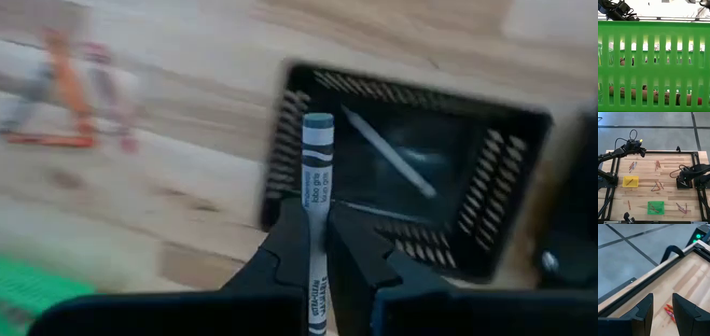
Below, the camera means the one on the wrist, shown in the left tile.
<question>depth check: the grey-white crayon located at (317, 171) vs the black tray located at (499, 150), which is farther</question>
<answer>the black tray</answer>
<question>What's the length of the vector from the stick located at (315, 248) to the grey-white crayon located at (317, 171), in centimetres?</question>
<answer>2.5 centimetres</answer>
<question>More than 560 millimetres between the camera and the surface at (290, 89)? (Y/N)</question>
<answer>N</answer>
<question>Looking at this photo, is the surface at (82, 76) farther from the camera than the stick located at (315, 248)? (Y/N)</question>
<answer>Y</answer>
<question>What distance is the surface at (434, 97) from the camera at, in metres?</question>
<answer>0.229 metres</answer>
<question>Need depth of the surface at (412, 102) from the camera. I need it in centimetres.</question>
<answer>24.5 centimetres</answer>
